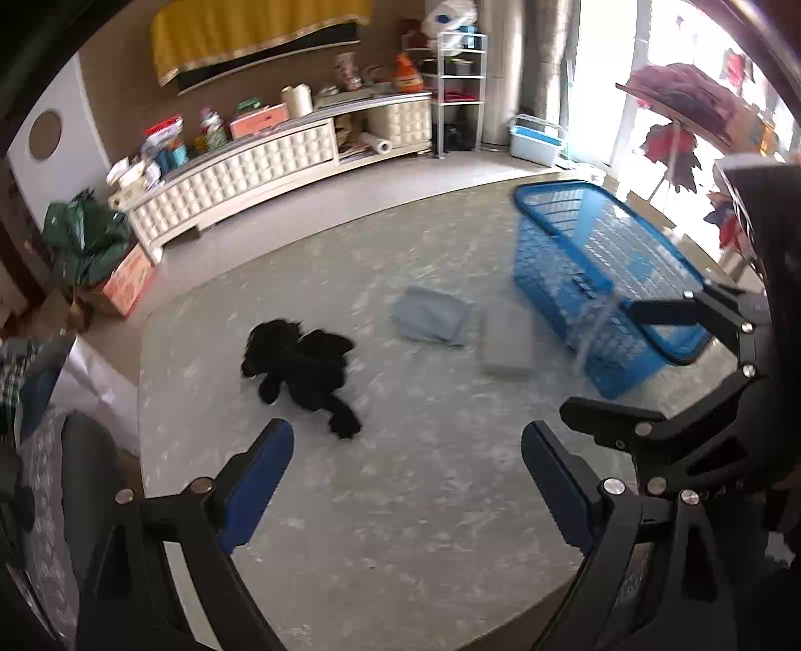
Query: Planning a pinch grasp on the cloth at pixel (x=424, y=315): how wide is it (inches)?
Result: 3.8 inches
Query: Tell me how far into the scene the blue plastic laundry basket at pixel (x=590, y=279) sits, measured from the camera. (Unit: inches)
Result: 9.2 inches
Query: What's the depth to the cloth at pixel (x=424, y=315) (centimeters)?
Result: 37.2 centimeters
